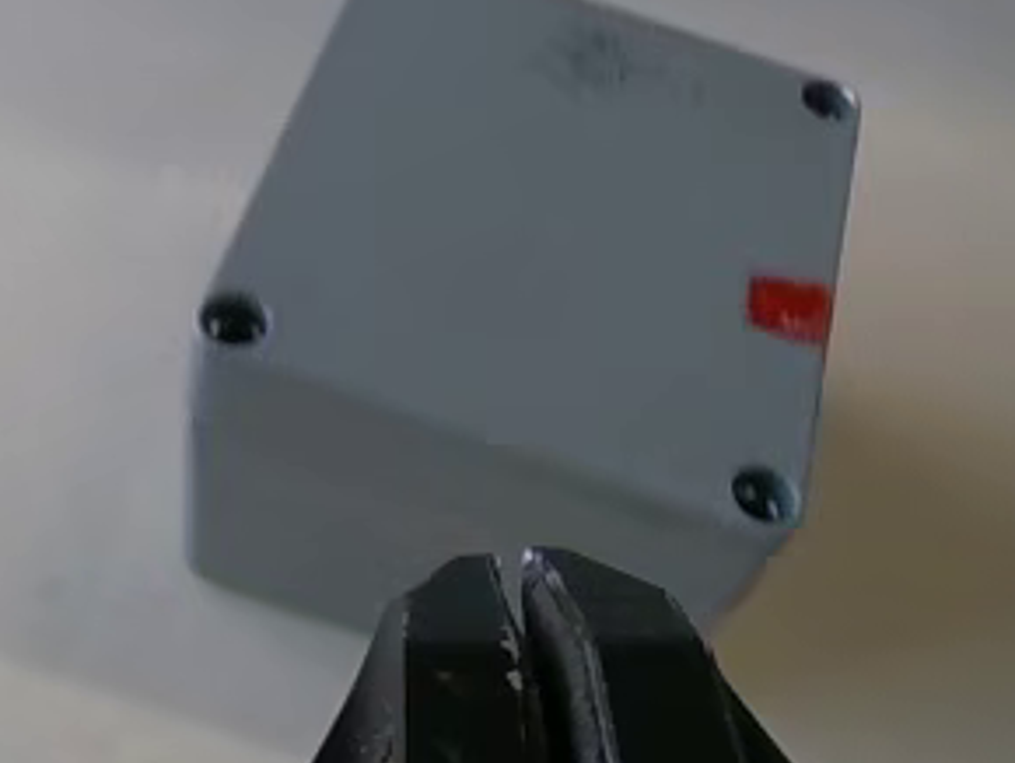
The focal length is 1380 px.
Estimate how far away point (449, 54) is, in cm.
17.7
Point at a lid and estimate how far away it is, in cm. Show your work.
Location: (558, 187)
Edge pixels: (283, 140), (829, 318)
Apparent size = √((829 − 283)² + (318 − 140)²) = 574 px
Actual size ≈ 6.9 cm
Distance from the camera = focal length × actual size / apparent size = 1380 × 6.9 / 574 = 16.6 cm
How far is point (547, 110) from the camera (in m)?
0.175
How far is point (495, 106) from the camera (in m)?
0.174
